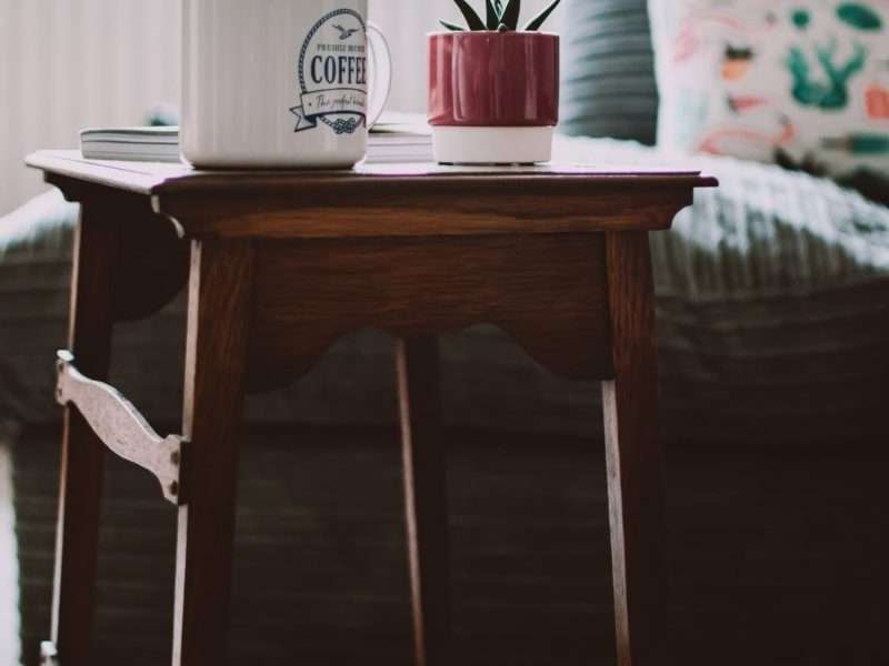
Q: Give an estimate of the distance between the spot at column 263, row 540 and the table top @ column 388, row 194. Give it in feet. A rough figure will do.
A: 2 ft
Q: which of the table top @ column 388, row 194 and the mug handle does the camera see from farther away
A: The mug handle
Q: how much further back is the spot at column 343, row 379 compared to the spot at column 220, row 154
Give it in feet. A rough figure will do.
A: 2 ft
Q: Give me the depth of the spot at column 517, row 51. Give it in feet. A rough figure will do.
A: 4 ft
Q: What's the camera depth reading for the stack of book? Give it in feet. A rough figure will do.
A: 4 ft
